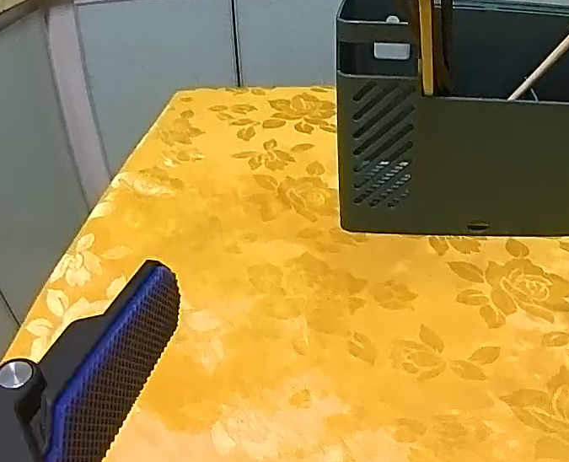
What is the distance between the camera and the dark green utensil holder at (482, 157)?
A: 0.05 m
B: 0.33 m
C: 0.09 m
D: 0.18 m
B
Which has the lower depth value, the yellow floral tablecloth at (343, 376) or the surface at (372, 235)?
A: the surface at (372, 235)
B: the yellow floral tablecloth at (343, 376)
B
At what distance from the camera does the surface at (206, 61) appear?
A: 0.62 m
B: 1.05 m
B
Compute the norm of the vector from the yellow floral tablecloth at (343, 376) to the dark green utensil holder at (482, 157).
A: 0.34 m
B: 0.17 m
B
Which has the larger depth value, the surface at (18, 254) or the surface at (467, 151)?
A: the surface at (18, 254)
B: the surface at (467, 151)
A
